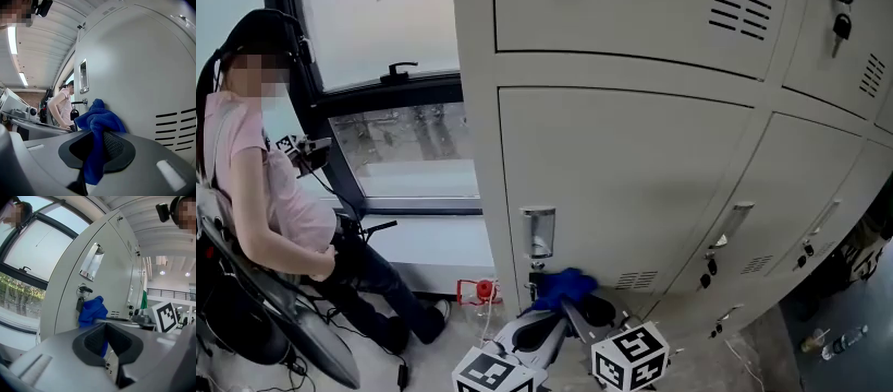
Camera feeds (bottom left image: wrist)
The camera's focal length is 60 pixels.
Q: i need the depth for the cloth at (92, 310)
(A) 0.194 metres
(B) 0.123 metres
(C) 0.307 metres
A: B
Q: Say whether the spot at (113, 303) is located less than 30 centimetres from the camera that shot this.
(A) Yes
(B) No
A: A
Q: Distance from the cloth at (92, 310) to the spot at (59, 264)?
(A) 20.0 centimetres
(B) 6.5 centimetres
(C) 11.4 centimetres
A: C
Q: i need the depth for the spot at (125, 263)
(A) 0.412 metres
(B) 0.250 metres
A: B
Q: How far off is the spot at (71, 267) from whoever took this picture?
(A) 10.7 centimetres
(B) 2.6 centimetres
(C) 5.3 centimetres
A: A
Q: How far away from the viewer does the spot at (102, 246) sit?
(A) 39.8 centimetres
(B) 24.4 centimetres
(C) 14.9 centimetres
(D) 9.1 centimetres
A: C
